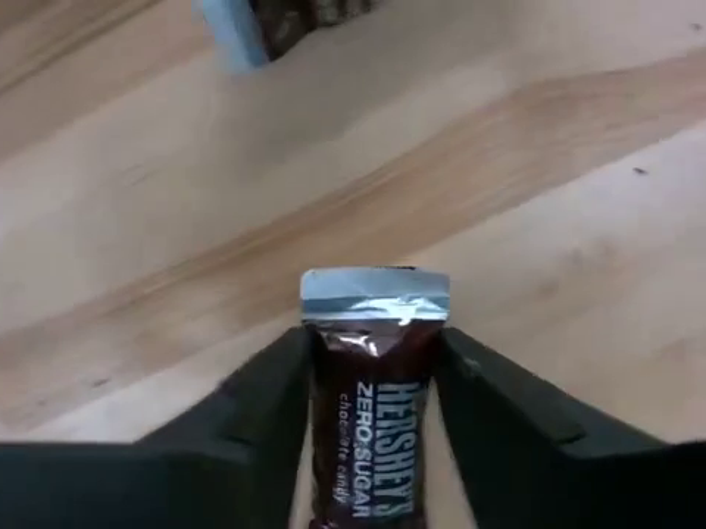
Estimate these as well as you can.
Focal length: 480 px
the surface at (x=597, y=146) depth (centimetres) = 9.5
the surface at (x=96, y=429) depth (centimetres) = 10.6
the surface at (x=630, y=55) depth (centimetres) = 9.1
